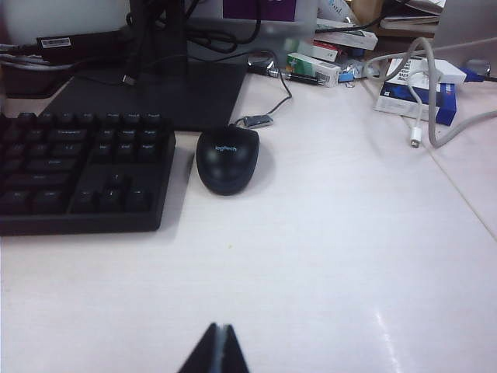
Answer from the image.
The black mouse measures six centimetres across.
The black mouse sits thirty-three centimetres from the camera.
